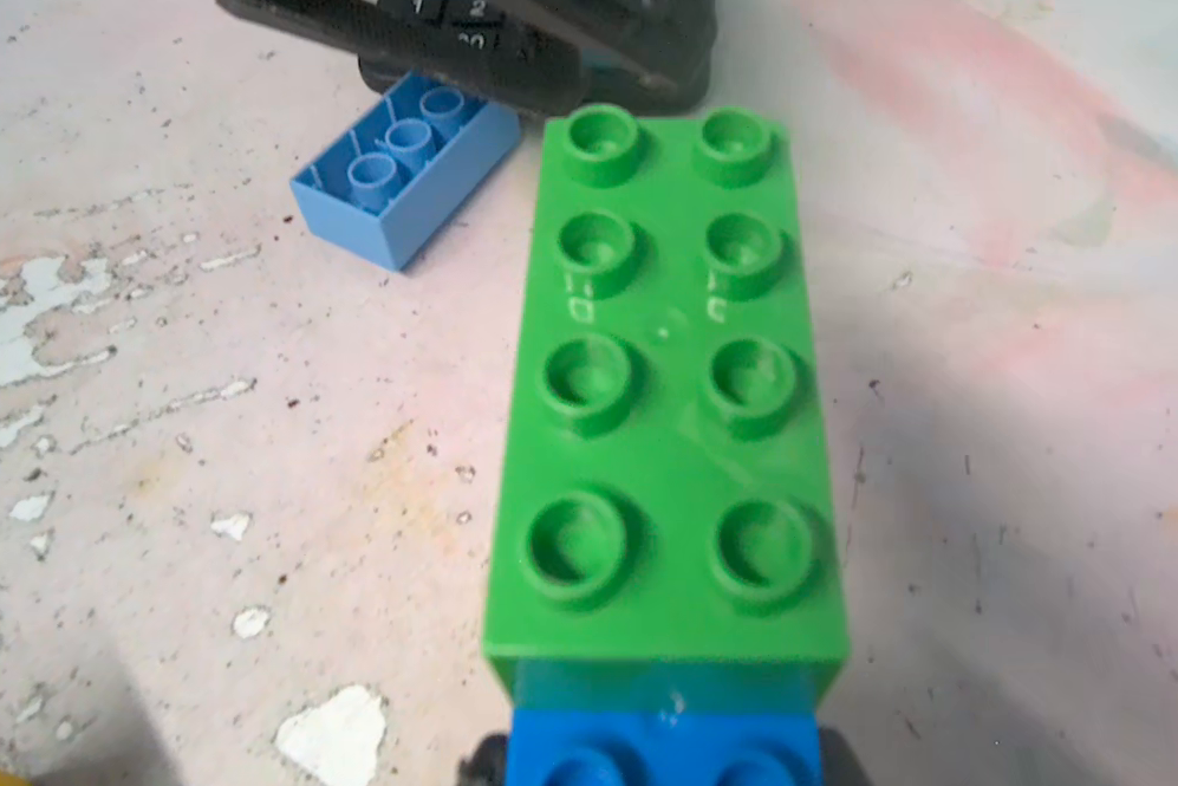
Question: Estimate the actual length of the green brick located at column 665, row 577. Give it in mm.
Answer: Somewhere around 63 millimeters.

